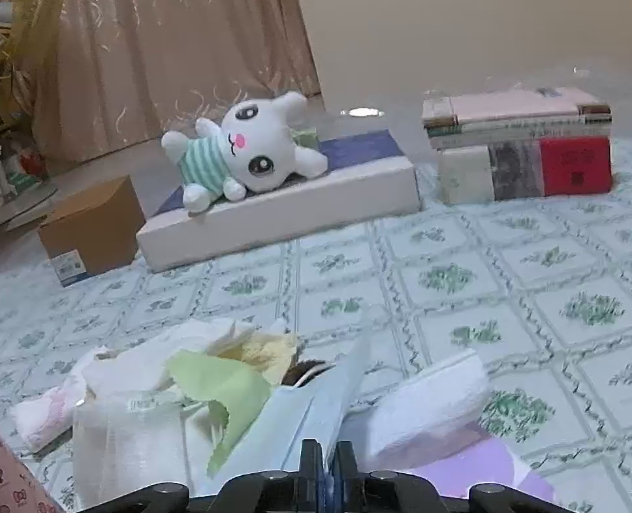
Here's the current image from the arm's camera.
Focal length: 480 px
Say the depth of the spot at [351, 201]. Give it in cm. Around 58.9 centimeters.
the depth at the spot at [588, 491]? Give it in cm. 20.8 centimeters.
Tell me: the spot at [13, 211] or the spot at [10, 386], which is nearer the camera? the spot at [10, 386]
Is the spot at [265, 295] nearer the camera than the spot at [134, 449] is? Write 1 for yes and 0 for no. 0
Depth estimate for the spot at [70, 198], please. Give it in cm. 76.3 centimeters.
